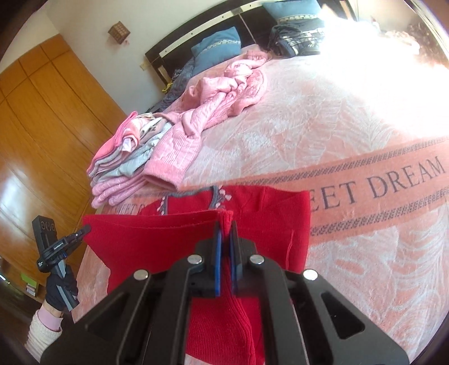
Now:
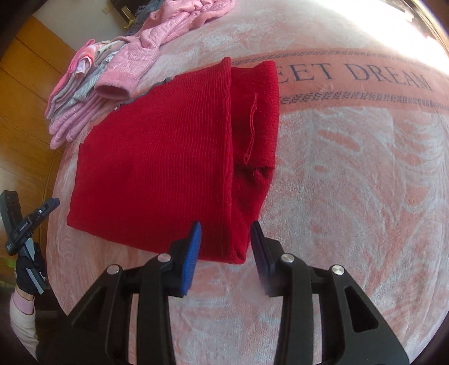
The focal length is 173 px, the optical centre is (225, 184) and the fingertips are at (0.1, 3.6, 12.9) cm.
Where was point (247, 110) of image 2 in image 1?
[285, 248]
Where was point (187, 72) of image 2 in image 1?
[233, 184]
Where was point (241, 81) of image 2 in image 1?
[280, 211]
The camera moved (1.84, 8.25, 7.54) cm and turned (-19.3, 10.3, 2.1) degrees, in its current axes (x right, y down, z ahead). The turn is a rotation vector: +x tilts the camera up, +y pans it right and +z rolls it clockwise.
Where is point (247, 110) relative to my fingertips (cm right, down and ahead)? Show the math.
Same point in image 1: (285, 248)
Lens distortion: too large to triangulate
Depth by eye ~ 16.7 cm
Right of the camera ~ 2.3 cm
Down from the camera ~ -7.7 cm
From the fingertips = (right, down, depth) - fingertips = (2.3, -7.7, 16.7) - (0.1, 3.6, 12.9) = (2.2, -11.3, 3.8) cm
Between the fingers? no
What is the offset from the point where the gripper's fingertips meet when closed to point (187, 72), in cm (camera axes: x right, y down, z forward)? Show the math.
Same point in image 1: (233, 184)
Lens distortion: too large to triangulate
Depth by eye ~ 24.9 cm
Right of the camera ~ -6.5 cm
Down from the camera ~ -19.3 cm
From the fingertips = (right, down, depth) - fingertips = (-6.5, -19.3, 24.9) - (0.1, 3.6, 12.9) = (-6.6, -22.9, 12.0) cm
Between the fingers? no
